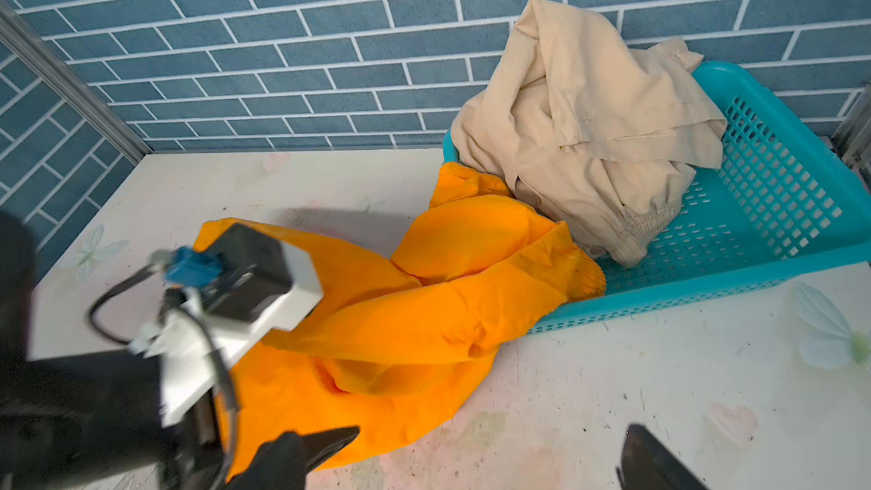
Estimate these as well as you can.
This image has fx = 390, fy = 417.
Input: Is the beige shorts at (582,129) inside the sphere of radius 0.19 metres centered on the gripper fingertips?
Output: No.
Input: Horizontally in the photo, is the path from the beige shorts at (582,129) to the orange shorts at (431,316) to the right or to the left?
Output: Left.
Input: Assess: does a 0.1 metres forward motion of the gripper leave the fingertips short of the orange shorts at (431,316)?
Output: Yes.
